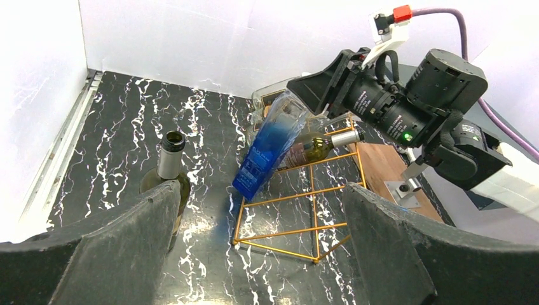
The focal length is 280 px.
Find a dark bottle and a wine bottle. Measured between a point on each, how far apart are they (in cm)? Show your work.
Dark bottle: pixel (167, 171), depth ~ 36.4 cm
Wine bottle: pixel (313, 145), depth ~ 62.6 cm
Gap across the image ~ 24.4 cm
Depth gap = 62.6 - 36.4 = 26.2 cm
Distance = sqrt(gap across the image**2 + depth gap**2) = sqrt(24.4**2 + 26.2**2) = 35.8 cm
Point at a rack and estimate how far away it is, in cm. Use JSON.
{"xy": [317, 257], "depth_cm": 63.2}
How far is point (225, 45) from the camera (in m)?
0.793
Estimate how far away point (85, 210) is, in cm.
52.5
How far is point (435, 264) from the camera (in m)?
0.071
